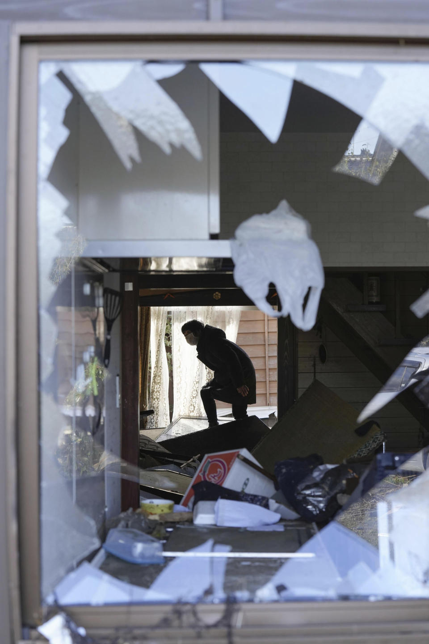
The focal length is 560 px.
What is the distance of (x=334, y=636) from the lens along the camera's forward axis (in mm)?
1552

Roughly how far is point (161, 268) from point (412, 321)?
407 cm

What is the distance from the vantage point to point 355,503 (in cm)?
354

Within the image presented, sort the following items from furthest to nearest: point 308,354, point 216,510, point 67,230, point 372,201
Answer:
1. point 308,354
2. point 372,201
3. point 216,510
4. point 67,230

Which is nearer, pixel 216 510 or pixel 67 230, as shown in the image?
pixel 67 230

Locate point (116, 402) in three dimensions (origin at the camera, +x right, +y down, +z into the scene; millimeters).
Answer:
(-551, 453, 3158)

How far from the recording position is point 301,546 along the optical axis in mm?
2184

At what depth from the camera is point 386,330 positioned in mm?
5055

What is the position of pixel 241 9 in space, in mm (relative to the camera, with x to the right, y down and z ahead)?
(76, -888, 1589)

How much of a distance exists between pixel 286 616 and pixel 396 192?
12.3ft

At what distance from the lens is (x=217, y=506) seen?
2.54 metres

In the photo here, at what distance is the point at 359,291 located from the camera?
205 inches

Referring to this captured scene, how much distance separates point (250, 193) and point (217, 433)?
2882mm

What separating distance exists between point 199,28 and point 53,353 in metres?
1.06

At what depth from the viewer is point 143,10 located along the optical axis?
1.61 m

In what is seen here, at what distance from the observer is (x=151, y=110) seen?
1.86m

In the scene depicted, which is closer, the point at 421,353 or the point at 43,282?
the point at 43,282

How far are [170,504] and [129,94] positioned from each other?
185cm

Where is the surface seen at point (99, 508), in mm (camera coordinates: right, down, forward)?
(-541, 879, 2641)

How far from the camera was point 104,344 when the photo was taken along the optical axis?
9.25 feet

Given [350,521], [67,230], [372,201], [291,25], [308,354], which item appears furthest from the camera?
[308,354]

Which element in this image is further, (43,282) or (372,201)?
(372,201)

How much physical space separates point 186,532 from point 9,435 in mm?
1180
